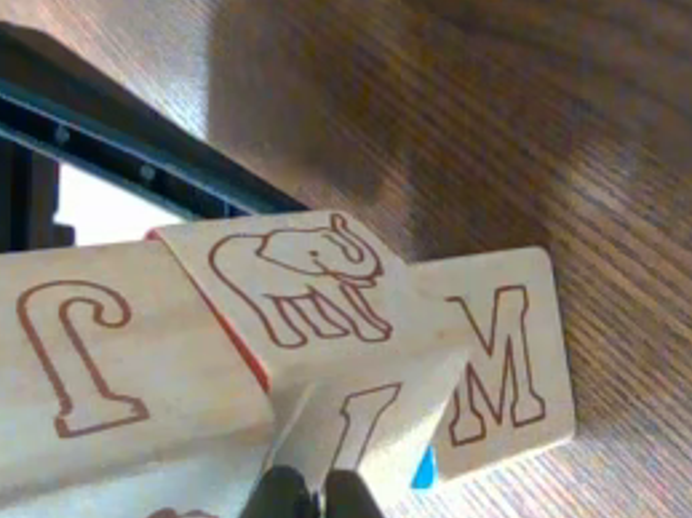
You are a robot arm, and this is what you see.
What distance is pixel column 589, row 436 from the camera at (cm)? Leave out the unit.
13.3
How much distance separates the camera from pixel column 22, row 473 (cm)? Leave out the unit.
7.6
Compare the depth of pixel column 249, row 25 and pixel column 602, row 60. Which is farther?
pixel column 249, row 25
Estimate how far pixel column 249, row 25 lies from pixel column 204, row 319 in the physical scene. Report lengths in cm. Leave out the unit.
11.2
